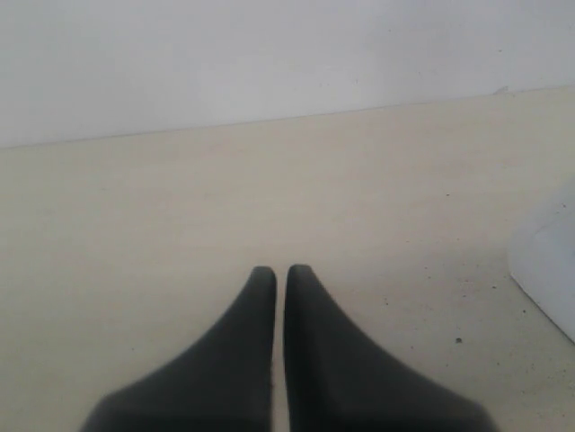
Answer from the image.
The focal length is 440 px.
Looking through the camera, the bare table located at (179,208) is about 414mm away.
The segment joining pixel (541,309) and the bare table located at (179,208) has a length of 299mm.
Measured point to point, pixel (65,156) and pixel (250,68) are 241mm apart.
As far as I can tell, pixel (65,156) is 524mm from the camera.
